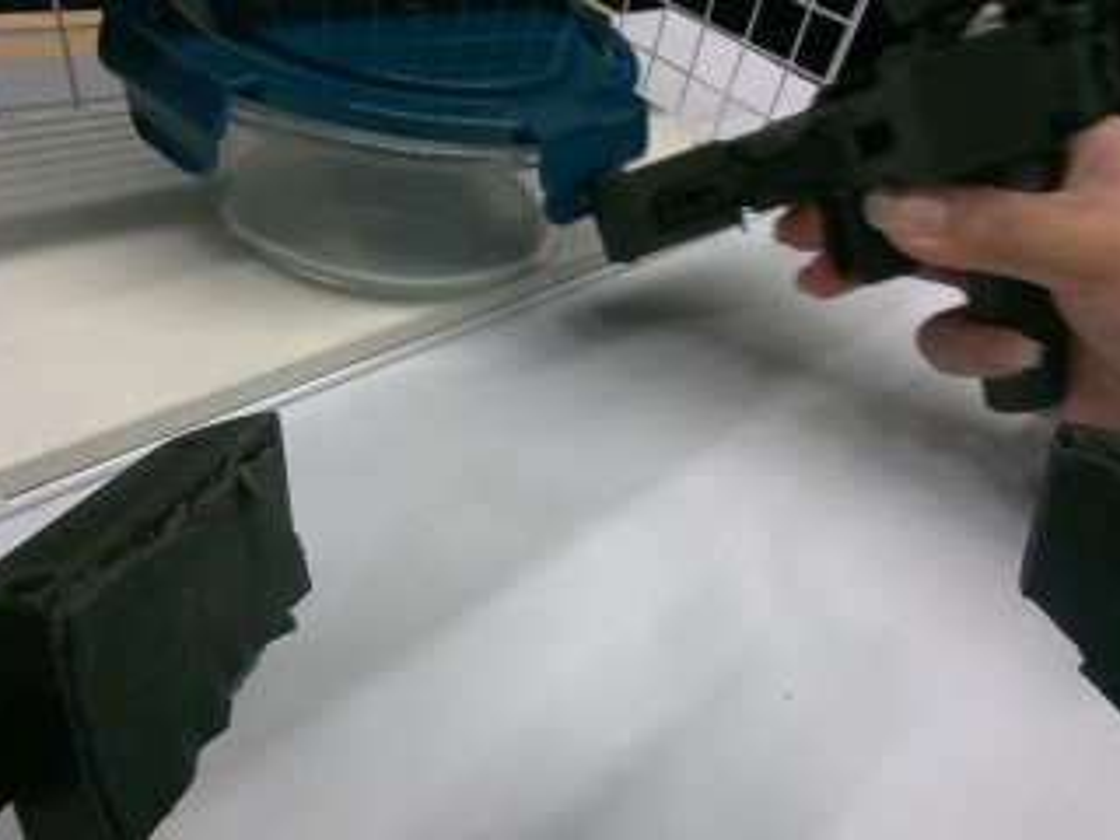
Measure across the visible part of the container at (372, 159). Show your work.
Real size ≈ 14.2 cm
Opposite edges: (155, 148), (638, 148)
Apparent size = 638 - 155 = 483 px
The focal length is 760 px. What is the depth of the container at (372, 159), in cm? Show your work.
Depth = focal length × real size / apparent size = 760 × 14.2 / 483 = 22.3 cm
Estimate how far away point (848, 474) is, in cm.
25.5
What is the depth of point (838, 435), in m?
0.269
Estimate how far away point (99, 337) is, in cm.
20.1
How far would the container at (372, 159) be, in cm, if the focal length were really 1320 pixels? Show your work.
Depth = focal length × real size / apparent size = 1320 × 14.2 / 483 = 38.8 cm
